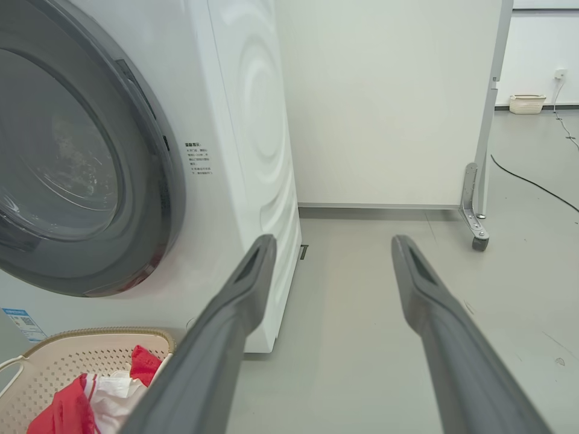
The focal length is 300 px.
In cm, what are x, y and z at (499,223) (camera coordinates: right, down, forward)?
(72.6, 2.5, 95.2)

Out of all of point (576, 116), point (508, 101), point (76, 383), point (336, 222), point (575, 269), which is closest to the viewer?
point (76, 383)

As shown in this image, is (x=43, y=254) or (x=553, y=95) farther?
(x=553, y=95)

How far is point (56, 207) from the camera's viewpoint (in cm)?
55.1

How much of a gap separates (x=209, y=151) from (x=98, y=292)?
1.018ft

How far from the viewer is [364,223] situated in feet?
3.439

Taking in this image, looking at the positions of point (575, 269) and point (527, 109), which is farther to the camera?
point (527, 109)

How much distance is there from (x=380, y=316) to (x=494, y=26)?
780 mm

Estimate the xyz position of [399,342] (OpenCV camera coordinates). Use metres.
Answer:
(0.231, 0.266, 0.604)

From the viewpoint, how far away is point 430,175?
3.013 ft

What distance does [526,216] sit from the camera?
0.972 m

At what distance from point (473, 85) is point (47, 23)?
2.923 feet

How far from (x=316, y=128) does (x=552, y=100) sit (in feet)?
9.168

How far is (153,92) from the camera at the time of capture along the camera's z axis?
1.228ft

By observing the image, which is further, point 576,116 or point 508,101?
point 508,101

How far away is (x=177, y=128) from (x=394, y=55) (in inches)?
25.70

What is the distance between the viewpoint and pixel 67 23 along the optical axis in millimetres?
316

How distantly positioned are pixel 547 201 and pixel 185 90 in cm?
131.9

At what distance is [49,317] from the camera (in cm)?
63.3

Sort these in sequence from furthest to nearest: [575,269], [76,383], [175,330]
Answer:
[575,269], [175,330], [76,383]

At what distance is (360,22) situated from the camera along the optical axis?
0.747 meters

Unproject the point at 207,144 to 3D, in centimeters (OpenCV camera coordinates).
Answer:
(-10.5, -9.3, 39.3)

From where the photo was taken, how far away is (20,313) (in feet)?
2.124
